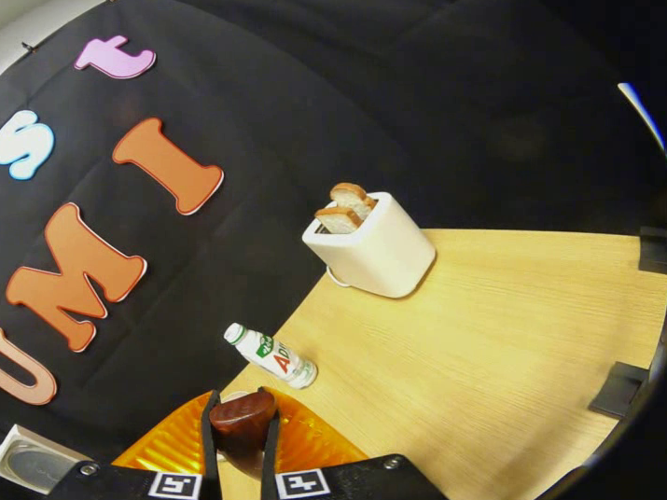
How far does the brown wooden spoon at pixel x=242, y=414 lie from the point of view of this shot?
9.3cm
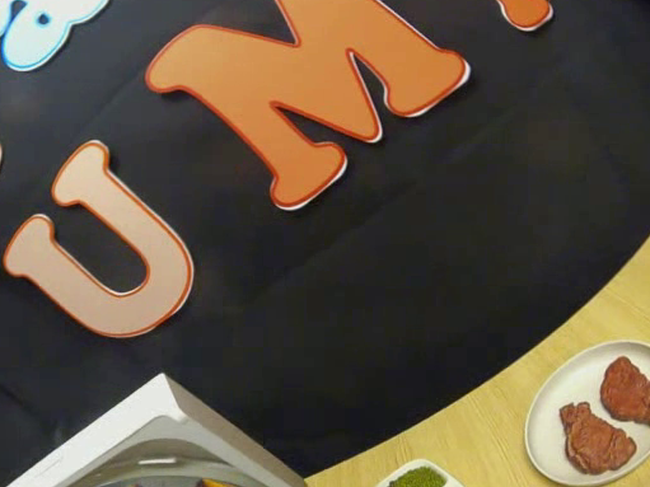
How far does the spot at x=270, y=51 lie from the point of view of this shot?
49.7cm
